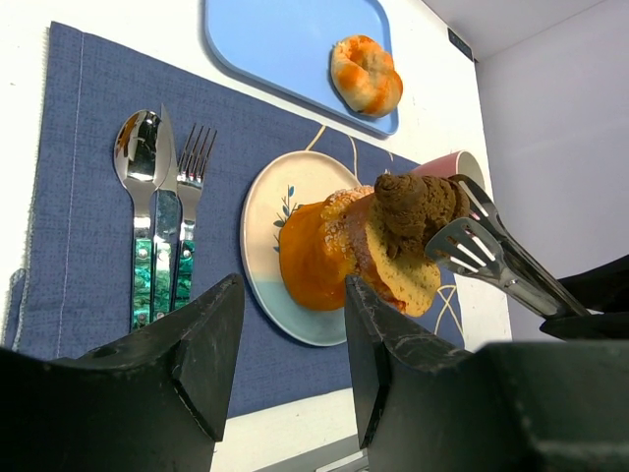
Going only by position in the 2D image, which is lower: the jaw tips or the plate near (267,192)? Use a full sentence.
The jaw tips are lower in the 2D image.
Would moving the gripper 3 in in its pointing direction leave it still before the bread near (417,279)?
yes
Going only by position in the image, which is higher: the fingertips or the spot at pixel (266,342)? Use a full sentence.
The fingertips are higher in the image.
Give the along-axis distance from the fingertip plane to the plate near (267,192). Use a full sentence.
Depth-wise, along the approach, the plate near (267,192) lies in front of the fingers by 8 in.
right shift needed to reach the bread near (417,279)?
yes
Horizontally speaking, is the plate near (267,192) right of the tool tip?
no
